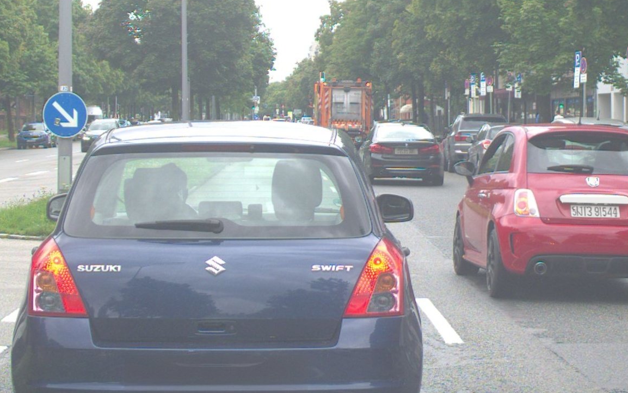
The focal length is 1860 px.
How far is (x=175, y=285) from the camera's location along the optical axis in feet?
23.6

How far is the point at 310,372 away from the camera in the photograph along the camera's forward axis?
23.5ft

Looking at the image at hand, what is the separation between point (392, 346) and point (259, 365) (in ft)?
1.72

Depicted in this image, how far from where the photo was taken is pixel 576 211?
48.2 feet

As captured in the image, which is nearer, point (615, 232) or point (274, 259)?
point (274, 259)

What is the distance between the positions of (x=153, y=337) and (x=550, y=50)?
45677mm

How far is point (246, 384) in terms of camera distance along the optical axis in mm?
7204

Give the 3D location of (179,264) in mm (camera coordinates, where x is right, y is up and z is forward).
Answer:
(-518, -262, 7211)

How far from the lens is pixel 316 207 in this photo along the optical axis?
24.0ft

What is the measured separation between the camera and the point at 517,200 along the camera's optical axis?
15631mm

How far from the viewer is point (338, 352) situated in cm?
720

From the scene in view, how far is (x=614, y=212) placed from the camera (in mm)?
14817

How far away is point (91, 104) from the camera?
24407 mm

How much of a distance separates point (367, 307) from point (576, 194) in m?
7.82

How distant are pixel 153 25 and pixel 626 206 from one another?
2381 inches

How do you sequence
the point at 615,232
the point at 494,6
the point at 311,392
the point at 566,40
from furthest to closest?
the point at 494,6
the point at 566,40
the point at 615,232
the point at 311,392

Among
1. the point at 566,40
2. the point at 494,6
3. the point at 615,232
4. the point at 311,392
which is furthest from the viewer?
the point at 494,6

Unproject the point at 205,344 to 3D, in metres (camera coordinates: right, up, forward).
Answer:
(-0.42, -0.56, 7.19)

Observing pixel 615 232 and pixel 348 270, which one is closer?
pixel 348 270

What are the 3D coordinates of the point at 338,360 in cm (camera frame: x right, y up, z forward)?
(9, -62, 715)

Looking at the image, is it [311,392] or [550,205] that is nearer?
[311,392]

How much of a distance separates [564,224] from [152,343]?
7.79 metres

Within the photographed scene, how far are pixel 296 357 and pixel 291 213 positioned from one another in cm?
69
